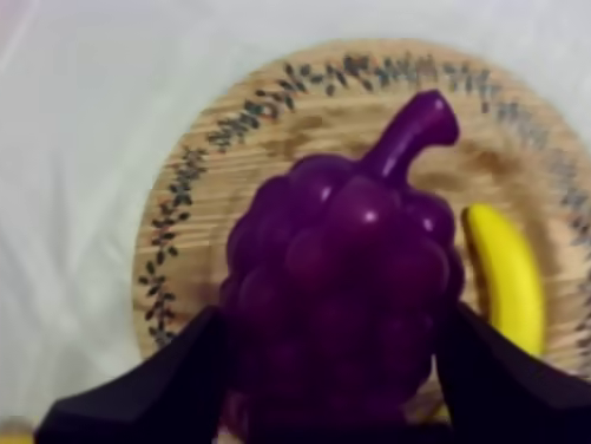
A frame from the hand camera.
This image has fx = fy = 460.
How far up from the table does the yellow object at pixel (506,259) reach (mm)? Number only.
36
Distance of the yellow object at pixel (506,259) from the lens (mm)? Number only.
238
